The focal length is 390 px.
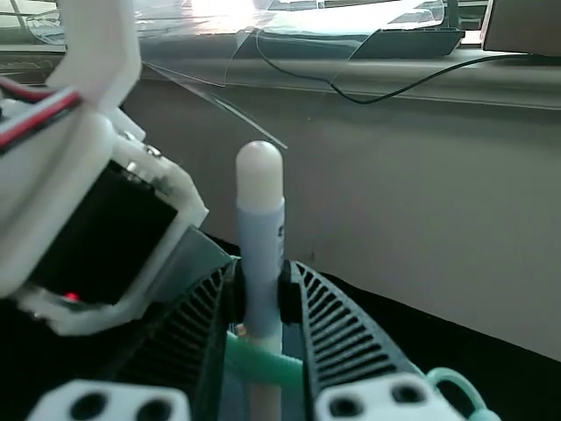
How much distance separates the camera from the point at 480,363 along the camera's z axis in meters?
0.391

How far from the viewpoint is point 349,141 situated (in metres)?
0.444

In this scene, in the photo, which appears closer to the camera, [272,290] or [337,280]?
[272,290]

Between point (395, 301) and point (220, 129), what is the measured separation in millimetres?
331

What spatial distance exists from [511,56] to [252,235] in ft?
0.978

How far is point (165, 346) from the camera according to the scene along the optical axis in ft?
0.300

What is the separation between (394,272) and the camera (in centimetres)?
47.0

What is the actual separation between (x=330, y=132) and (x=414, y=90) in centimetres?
12.0

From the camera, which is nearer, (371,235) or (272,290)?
(272,290)

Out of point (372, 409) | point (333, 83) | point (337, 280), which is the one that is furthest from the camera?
point (337, 280)

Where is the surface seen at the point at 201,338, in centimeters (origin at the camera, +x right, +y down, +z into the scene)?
(-2.2, 3.1, 9.6)

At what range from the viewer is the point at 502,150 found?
35.3cm

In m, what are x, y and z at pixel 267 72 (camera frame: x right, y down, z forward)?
(-0.025, -0.153, 0.439)

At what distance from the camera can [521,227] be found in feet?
1.208

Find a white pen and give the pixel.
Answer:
(260, 203)

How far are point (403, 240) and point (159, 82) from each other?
435 millimetres

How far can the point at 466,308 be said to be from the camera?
43.0 cm

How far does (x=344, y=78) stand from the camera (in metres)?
0.387
